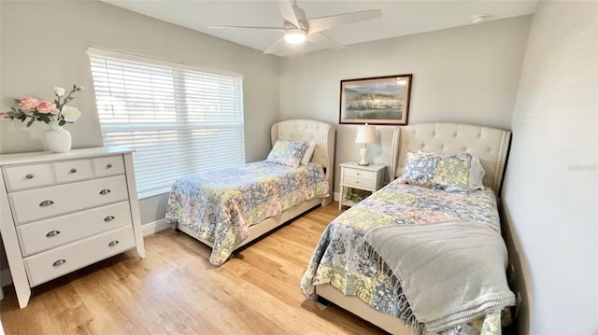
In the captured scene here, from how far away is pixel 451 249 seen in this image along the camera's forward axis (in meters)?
1.27

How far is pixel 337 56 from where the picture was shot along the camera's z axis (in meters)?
3.49

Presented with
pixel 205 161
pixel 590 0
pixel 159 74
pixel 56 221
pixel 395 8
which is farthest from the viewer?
pixel 205 161

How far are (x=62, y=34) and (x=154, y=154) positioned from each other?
1271 mm

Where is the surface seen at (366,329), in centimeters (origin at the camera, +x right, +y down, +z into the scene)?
(44, 106, 155)

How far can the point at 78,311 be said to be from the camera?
1.66m

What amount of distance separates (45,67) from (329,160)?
312 cm

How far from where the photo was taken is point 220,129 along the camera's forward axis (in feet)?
11.2

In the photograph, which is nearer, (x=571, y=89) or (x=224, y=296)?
(x=571, y=89)

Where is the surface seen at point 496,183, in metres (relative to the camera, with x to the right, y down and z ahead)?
(2.11, 0.17, 2.53)

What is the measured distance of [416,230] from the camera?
144cm

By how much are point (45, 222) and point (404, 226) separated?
2.48m

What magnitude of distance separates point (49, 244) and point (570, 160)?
120 inches

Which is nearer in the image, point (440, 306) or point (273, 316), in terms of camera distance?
point (440, 306)

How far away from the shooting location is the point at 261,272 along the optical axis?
2107mm

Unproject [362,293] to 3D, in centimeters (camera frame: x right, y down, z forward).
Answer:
(39, 78, 147)

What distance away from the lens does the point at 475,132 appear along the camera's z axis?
2.60m

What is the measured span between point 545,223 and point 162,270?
2.66 m

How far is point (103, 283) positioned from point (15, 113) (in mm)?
1431

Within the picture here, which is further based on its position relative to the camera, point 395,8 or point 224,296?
point 395,8

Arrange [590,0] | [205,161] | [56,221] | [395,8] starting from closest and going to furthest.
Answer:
[590,0], [56,221], [395,8], [205,161]

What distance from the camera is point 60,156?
5.70ft

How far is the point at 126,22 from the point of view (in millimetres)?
2355
